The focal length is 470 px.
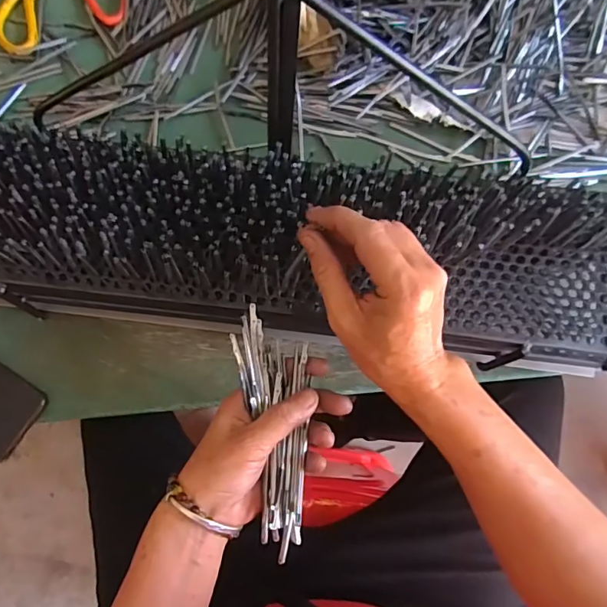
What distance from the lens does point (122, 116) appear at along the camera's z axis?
20.78 inches

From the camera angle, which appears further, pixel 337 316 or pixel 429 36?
pixel 429 36

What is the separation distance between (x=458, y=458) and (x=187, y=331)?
279 mm

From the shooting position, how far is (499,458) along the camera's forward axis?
0.289 metres

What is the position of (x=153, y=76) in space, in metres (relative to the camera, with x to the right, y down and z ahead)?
(-0.172, -0.250, 0.548)

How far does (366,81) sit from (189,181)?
0.882ft

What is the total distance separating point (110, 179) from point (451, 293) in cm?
28.4

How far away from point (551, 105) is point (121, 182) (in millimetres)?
454

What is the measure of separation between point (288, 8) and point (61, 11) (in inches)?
16.34

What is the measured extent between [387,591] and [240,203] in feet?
1.203

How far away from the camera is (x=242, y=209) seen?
36.4cm

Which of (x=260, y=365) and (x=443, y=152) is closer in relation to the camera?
(x=260, y=365)

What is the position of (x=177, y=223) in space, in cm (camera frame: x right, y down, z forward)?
(-9.7, -5.8, 35.9)

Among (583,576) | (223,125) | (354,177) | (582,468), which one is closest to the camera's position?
(583,576)

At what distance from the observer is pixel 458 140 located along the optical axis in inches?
21.32

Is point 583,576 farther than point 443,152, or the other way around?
point 443,152

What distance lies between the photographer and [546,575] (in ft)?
0.928

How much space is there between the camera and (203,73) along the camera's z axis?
55.6cm

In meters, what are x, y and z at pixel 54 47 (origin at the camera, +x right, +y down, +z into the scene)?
(-0.287, -0.289, 0.551)

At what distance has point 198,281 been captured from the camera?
38.2cm

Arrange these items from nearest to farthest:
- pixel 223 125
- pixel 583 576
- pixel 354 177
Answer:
1. pixel 583 576
2. pixel 354 177
3. pixel 223 125

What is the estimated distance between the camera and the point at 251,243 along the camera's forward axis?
360 millimetres

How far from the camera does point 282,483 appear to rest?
1.034ft
